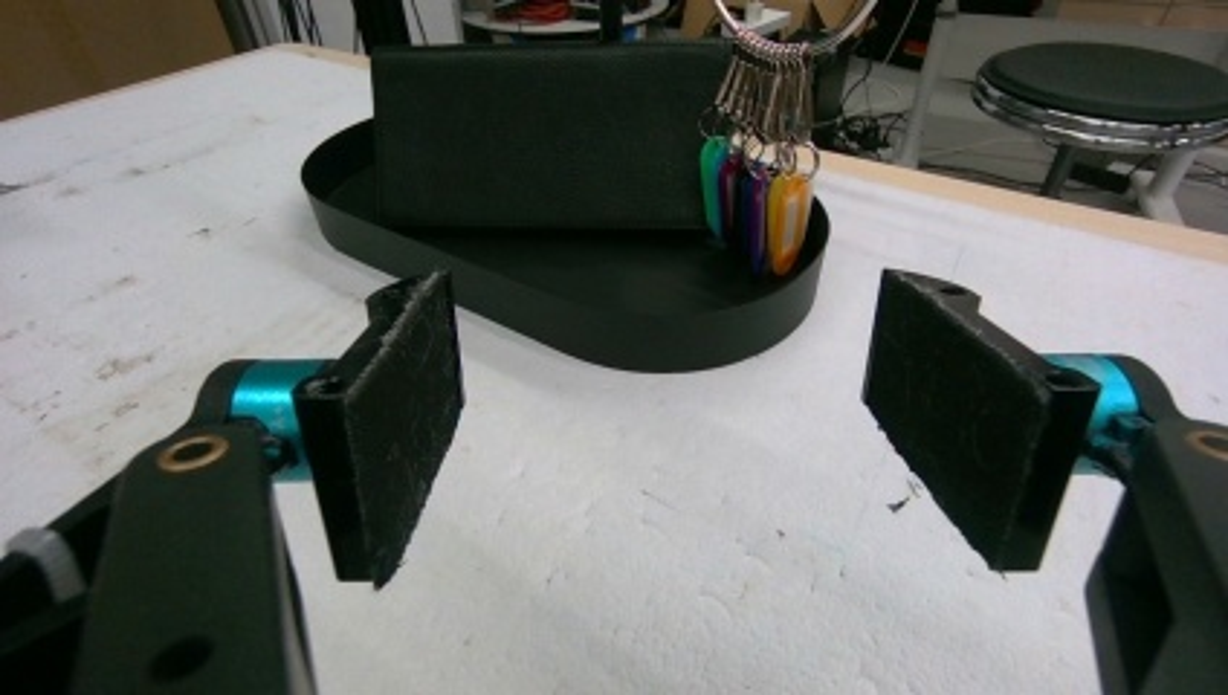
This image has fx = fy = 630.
**Grasp planning: width of the wallet?**
0.091 m.

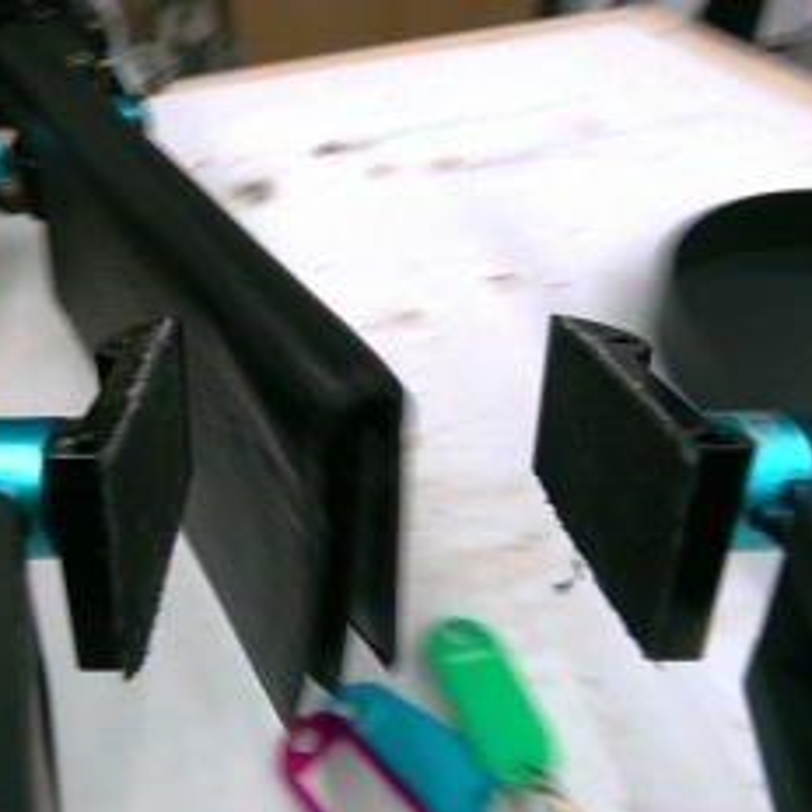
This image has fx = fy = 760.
**Grasp planning: width of the green tag?**
0.020 m.

